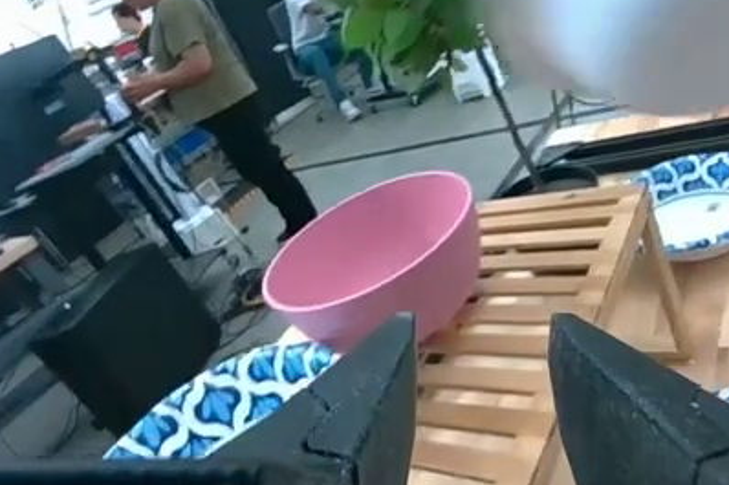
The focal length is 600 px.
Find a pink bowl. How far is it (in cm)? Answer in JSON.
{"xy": [378, 262], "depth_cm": 45.0}
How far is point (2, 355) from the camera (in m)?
2.29
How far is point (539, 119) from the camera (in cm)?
344.0
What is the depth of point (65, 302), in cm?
231.8
